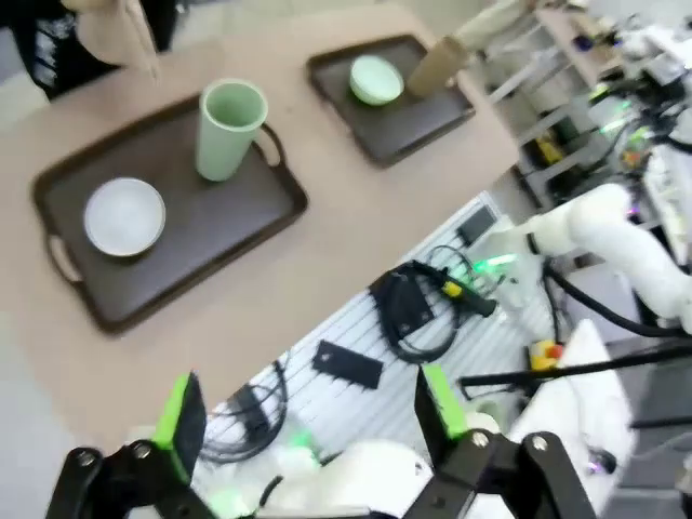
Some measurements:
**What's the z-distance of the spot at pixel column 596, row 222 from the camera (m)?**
0.690 meters

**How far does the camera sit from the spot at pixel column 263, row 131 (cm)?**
68.3 centimeters

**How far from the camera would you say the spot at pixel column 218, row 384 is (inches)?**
21.2 inches

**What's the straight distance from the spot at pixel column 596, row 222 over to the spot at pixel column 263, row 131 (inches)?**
27.2 inches

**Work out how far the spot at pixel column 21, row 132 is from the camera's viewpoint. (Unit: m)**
0.495 meters

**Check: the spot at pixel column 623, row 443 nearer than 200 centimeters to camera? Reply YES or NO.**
YES

